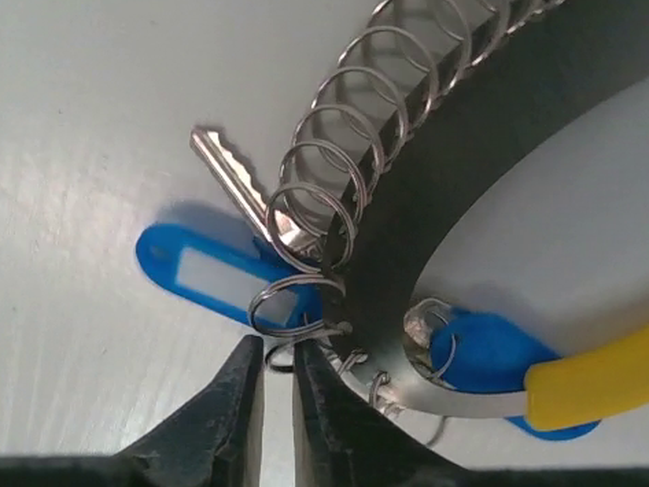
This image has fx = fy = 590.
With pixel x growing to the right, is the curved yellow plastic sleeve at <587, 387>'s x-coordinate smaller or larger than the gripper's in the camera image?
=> Larger
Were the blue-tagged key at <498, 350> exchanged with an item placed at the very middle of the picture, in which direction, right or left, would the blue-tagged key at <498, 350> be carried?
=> Left
